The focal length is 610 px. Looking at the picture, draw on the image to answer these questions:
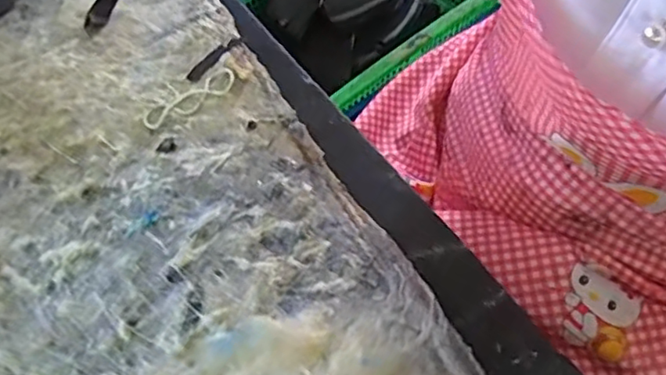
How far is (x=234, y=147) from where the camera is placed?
33.2 cm

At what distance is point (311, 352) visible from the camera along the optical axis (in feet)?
0.882

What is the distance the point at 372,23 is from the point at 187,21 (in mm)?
430

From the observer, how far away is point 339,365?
0.863ft

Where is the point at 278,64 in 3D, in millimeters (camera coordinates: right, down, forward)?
(-33, -75, 368)

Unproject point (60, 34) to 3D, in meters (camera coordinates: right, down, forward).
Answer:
(-0.172, -0.098, 0.395)

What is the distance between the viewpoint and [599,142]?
0.779 ft

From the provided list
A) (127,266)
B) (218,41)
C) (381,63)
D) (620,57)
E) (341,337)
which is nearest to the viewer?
(620,57)

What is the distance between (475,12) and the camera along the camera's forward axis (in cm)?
70.7

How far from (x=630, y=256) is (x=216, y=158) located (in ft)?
0.804

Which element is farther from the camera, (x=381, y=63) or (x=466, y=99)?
(x=381, y=63)

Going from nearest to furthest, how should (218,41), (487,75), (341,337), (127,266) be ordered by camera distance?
1. (341,337)
2. (127,266)
3. (218,41)
4. (487,75)

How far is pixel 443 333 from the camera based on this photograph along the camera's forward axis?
266 mm

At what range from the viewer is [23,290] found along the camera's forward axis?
0.302 meters

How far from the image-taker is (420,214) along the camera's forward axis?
0.306 metres

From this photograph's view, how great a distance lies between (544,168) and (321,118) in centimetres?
13.7

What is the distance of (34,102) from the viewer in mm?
363

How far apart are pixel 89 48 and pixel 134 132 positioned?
76 millimetres

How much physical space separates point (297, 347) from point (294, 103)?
0.461 feet

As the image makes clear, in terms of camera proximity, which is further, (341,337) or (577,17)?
(341,337)

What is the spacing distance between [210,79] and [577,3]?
0.714ft

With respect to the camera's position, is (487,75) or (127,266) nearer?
(127,266)

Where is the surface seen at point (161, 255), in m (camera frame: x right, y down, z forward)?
(-0.081, 0.031, 0.303)
